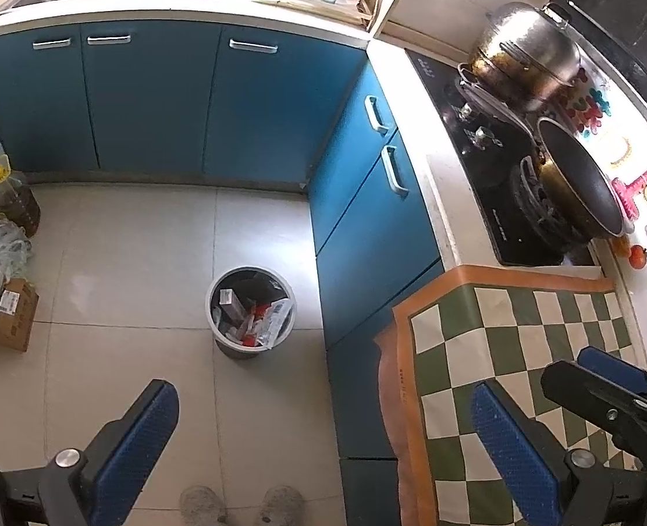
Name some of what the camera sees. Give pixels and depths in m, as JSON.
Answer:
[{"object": "green-and-white checked cloth", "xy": [512, 348], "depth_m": 0.470}, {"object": "grey trash bin", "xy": [252, 312], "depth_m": 1.039}]

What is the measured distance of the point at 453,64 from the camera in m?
0.972

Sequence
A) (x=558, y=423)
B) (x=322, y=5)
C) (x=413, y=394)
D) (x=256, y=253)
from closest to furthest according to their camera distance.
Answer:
(x=558, y=423), (x=413, y=394), (x=322, y=5), (x=256, y=253)

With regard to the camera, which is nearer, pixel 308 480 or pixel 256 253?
pixel 308 480

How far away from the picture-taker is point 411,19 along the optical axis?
33.49 inches

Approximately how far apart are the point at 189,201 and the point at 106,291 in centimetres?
47.6

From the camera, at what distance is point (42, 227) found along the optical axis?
0.997 metres

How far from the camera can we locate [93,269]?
3.331ft

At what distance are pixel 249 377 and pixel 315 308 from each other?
1.136ft

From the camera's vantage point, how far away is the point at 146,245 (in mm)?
1130

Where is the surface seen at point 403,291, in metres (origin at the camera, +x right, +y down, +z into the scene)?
(0.165, 0.058, 0.709)

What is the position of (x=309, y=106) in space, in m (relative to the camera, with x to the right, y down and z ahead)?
(-0.044, -0.504, 1.048)

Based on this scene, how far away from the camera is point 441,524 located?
17.28 inches

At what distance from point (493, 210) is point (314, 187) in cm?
79.9

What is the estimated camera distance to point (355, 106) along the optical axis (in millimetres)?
990

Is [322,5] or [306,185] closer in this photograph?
[322,5]

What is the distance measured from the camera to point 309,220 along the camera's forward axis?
1.426 m

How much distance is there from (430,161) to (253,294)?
2.064 feet
